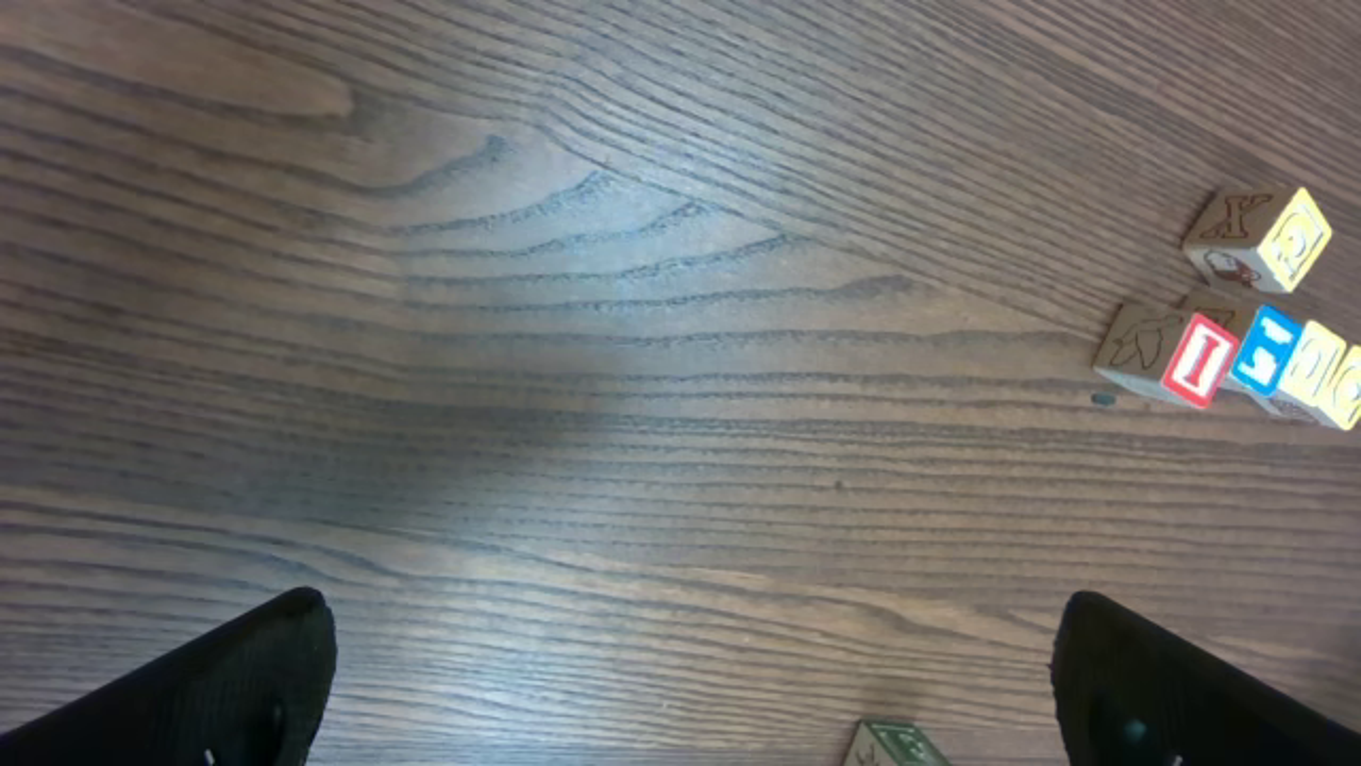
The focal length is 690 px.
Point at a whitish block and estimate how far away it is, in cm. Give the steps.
Location: (1259, 235)
Edges: (1256, 190), (1256, 288)
Size in the image = 288 - 190 = 98 px
Actual size ≈ 3.8 cm
Depth = focal length × actual size / size in the image = 690 × 3.8 / 98 = 26.8 cm
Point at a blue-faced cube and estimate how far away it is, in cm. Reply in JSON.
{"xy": [1268, 332], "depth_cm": 26.7}
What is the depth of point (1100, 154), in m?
0.261
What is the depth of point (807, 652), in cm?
26.9
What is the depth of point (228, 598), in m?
0.197
